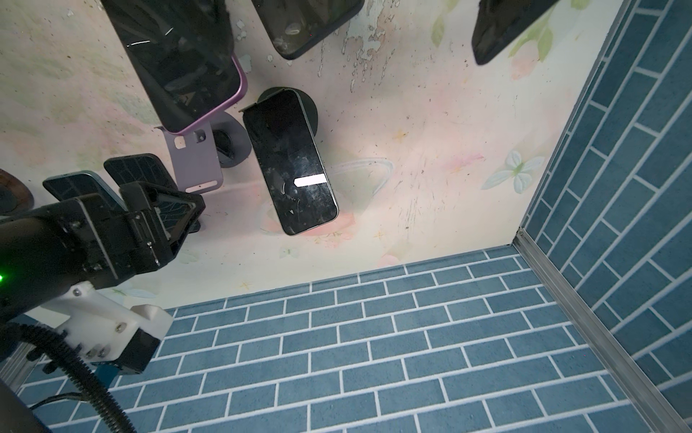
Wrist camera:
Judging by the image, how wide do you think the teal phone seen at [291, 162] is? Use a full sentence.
Measured across, the teal phone seen at [291, 162] comes to 7.0 cm.
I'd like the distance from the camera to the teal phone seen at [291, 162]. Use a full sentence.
Seen from the camera, the teal phone seen at [291, 162] lies at a depth of 27.7 cm.
